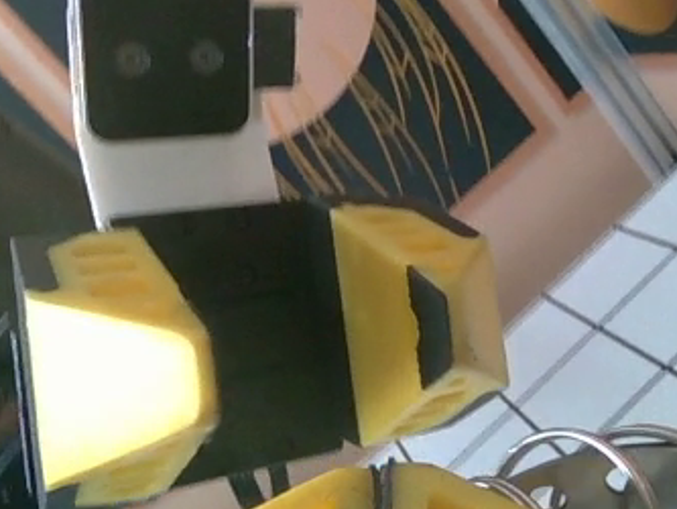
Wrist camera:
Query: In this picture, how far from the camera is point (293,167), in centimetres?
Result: 77.5 cm.
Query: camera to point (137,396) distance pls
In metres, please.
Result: 0.127 m.
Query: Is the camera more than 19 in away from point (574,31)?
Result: Yes.
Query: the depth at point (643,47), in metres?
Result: 0.750 m.
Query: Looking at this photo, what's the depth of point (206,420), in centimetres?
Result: 12.3 cm.
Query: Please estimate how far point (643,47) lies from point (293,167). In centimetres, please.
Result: 35.5 cm.
